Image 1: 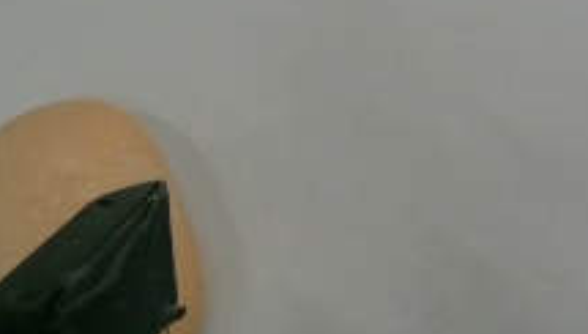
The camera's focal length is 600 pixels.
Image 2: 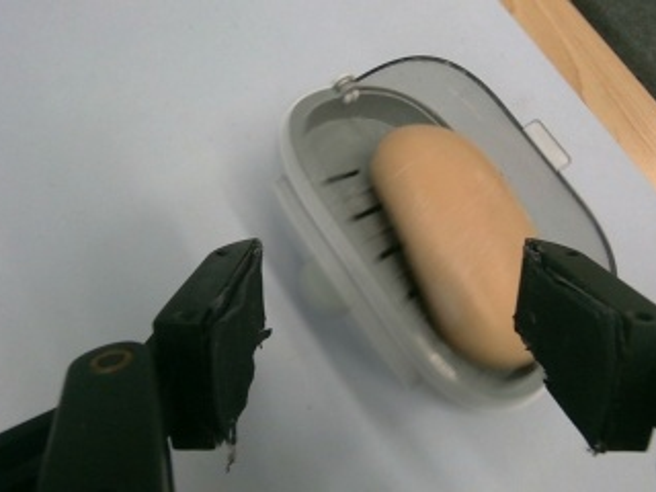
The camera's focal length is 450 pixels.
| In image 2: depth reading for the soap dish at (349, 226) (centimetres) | 15.6 |
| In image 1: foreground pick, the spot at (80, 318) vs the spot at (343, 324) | spot at (80, 318) |
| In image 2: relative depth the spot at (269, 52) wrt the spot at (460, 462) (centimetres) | 5.0 |
